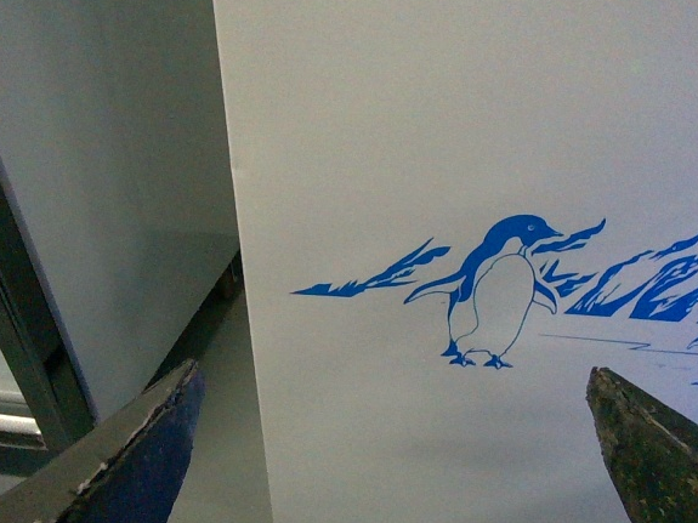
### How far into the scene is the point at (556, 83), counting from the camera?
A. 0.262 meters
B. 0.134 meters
A.

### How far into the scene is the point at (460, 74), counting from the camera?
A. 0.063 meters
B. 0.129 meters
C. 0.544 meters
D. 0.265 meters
D.

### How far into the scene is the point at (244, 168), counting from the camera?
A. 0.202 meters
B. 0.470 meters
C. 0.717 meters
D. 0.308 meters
D.

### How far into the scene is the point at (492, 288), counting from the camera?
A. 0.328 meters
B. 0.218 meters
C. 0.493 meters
A.

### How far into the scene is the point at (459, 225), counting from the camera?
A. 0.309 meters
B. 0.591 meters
A.

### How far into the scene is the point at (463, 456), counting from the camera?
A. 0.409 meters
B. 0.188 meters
A.

